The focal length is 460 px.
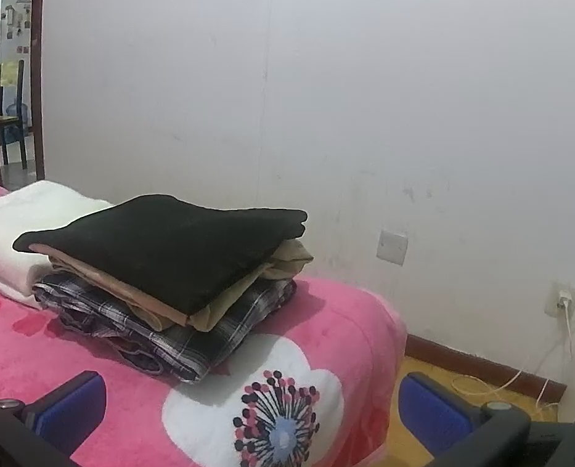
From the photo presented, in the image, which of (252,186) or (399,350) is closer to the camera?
(399,350)

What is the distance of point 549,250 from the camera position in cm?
109.1

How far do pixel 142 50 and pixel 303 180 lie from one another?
0.768m

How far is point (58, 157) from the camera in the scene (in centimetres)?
193.3

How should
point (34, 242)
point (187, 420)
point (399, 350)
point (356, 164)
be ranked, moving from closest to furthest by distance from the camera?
1. point (187, 420)
2. point (34, 242)
3. point (399, 350)
4. point (356, 164)

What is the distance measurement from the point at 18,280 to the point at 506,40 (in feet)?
3.793

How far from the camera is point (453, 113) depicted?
1.120m

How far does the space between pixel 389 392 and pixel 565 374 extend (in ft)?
2.932

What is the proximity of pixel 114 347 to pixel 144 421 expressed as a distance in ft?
0.355

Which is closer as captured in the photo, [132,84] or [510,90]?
[510,90]

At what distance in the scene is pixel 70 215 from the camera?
61.5 centimetres

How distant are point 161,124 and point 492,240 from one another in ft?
3.767

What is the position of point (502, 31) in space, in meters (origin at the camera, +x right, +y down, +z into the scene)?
(0.546, -0.516, 0.994)

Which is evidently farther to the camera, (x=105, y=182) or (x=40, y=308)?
(x=105, y=182)

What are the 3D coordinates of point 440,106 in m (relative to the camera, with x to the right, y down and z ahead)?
(0.403, -0.336, 1.132)

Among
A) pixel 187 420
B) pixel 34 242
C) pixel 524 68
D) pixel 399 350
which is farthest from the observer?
pixel 524 68

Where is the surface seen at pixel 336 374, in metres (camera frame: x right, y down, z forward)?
(0.056, 0.153, 0.488)

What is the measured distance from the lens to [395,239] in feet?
4.249

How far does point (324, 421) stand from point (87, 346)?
26.5cm

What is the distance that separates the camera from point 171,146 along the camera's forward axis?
1579mm

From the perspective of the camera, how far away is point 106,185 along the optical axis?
1809mm

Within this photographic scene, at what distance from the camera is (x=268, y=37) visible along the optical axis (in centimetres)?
128.5

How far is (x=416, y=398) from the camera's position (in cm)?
11.4
